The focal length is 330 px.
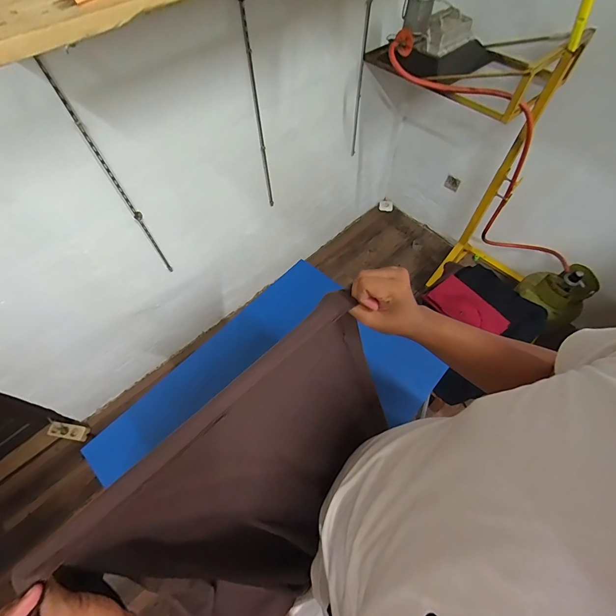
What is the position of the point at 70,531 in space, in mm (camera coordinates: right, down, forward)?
(-225, 212, 312)

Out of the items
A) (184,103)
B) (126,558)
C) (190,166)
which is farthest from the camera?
(190,166)

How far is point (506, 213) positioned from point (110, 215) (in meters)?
1.514

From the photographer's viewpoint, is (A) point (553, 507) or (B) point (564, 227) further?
(B) point (564, 227)

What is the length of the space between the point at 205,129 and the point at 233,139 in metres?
0.098

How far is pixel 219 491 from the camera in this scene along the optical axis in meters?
0.415

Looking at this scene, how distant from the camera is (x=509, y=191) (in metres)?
1.317

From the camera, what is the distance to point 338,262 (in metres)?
1.920

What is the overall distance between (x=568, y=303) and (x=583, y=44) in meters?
0.896

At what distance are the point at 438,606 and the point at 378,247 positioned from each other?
6.196 feet

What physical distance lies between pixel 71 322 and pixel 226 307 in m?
0.666

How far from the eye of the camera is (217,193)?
130.8 centimetres

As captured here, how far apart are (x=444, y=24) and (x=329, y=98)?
1.461ft

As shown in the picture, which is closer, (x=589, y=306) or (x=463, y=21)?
(x=463, y=21)

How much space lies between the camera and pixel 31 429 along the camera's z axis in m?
1.416

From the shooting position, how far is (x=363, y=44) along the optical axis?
1202 millimetres

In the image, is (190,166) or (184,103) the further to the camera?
(190,166)

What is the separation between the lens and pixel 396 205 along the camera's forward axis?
2.081 meters

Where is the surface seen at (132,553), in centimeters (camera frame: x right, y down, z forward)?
(-20.4, 28.6, 38.4)

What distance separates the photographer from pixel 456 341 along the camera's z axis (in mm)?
457

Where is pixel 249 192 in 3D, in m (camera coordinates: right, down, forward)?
(-0.240, -0.470, 1.344)

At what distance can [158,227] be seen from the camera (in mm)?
1273

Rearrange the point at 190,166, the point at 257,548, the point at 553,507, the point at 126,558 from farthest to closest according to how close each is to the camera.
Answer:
the point at 190,166 > the point at 257,548 > the point at 126,558 > the point at 553,507
